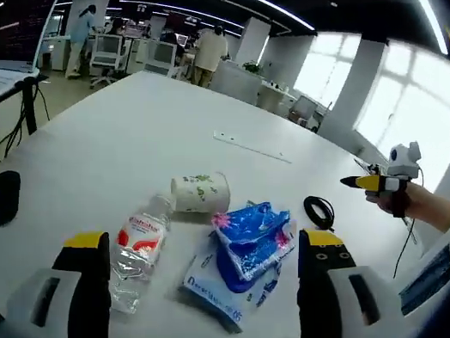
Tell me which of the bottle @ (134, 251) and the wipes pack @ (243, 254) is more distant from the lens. wipes pack
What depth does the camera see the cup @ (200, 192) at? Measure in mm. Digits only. 261
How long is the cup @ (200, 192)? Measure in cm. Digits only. 8.7
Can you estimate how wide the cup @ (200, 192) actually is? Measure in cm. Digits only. 5.7
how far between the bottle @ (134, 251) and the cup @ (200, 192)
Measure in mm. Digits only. 132
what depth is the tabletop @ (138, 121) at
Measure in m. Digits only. 0.475
